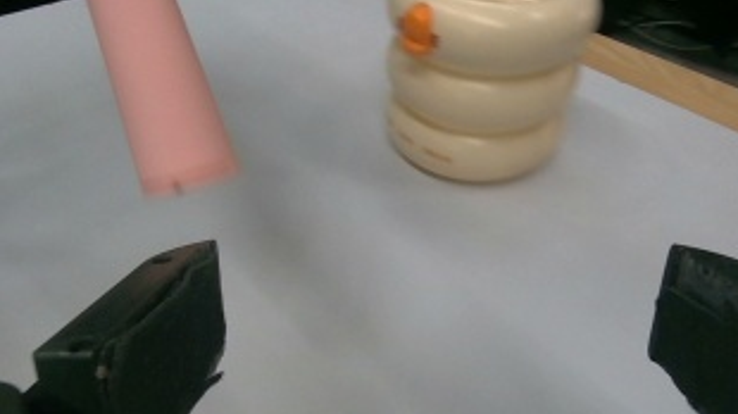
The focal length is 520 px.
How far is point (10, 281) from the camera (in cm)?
24.1
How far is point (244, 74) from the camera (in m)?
0.367
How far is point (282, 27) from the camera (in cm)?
41.6
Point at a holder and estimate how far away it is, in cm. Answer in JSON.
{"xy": [491, 58], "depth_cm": 22.9}
